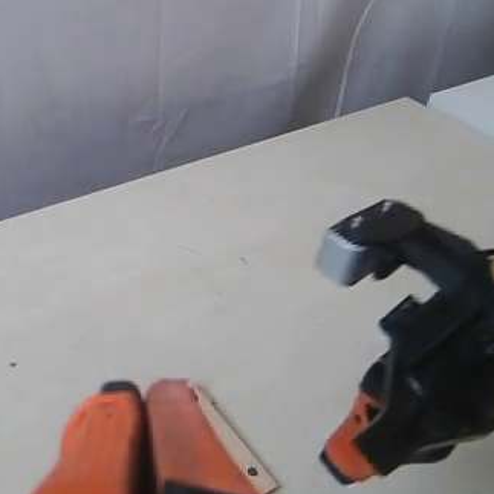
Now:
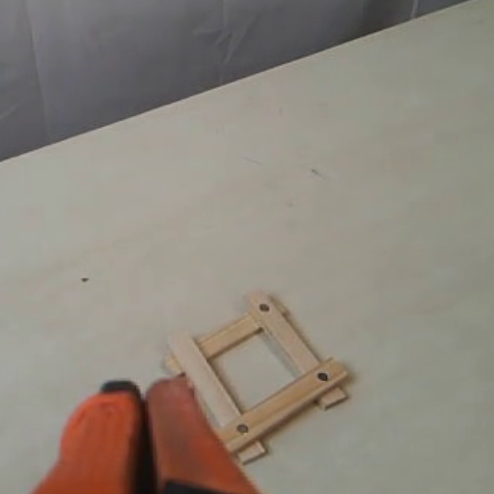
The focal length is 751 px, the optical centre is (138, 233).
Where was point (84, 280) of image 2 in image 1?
[13, 366]
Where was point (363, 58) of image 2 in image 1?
[290, 153]
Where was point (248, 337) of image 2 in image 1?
hidden
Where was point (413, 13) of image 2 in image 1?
[337, 112]
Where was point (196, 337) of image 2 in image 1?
hidden
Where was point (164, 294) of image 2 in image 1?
[94, 381]
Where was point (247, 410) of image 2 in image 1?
out of view
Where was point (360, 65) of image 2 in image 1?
[287, 159]
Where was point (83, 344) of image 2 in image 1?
[10, 434]
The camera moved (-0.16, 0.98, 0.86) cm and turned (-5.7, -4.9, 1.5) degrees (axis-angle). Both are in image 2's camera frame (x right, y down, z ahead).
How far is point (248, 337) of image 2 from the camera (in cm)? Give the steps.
Same point in image 1: hidden, so can't triangulate
Estimated depth ≈ 58.2 cm
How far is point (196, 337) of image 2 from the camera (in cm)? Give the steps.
Same point in image 1: hidden, so can't triangulate
Estimated depth ≈ 58.9 cm
